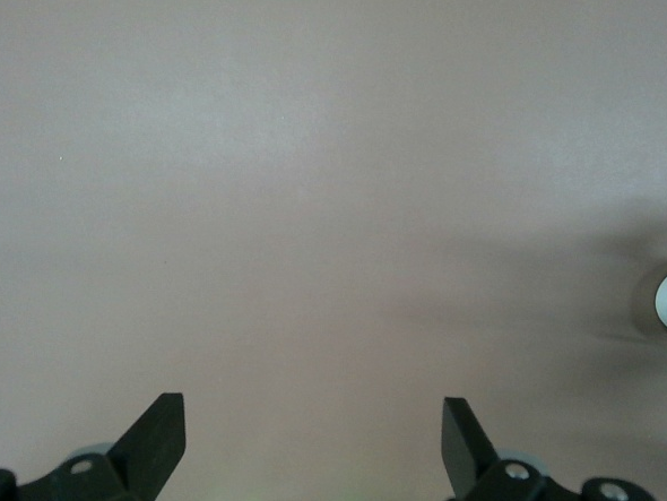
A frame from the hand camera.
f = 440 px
What's the distance between the surface at (18,109) and the surface at (488,137)?
It comes to 65.5 cm.
How much distance separates the camera from the surface at (98,361)?
Approximately 67.3 cm.
Estimate the camera's range to the surface at (510,318).
It's roughly 61.5 cm from the lens.
how far away is the surface at (18,109) from the camera in this shot
That's 62.4 cm.
